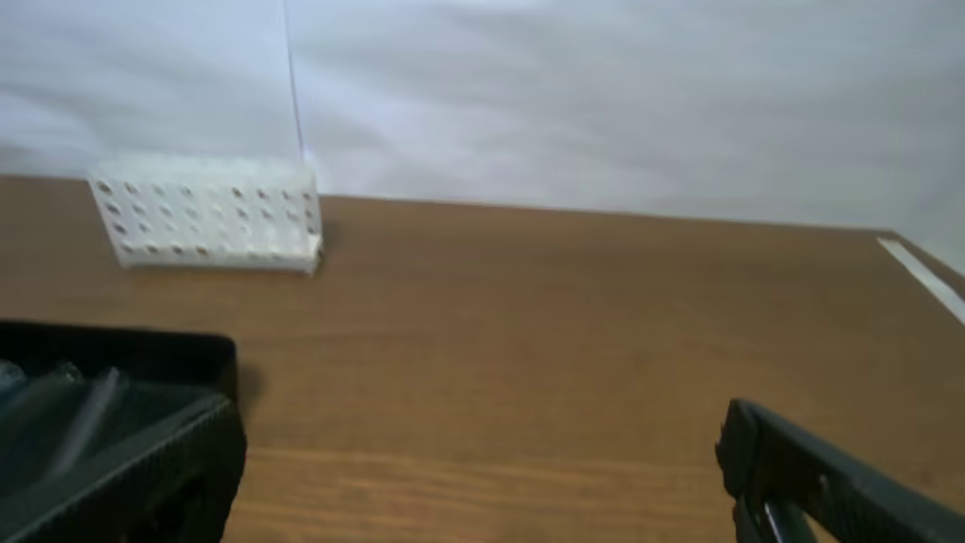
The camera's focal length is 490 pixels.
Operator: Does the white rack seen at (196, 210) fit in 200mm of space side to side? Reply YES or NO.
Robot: YES
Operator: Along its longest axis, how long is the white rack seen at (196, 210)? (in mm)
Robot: 189mm
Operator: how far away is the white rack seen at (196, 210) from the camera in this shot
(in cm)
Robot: 43.2cm
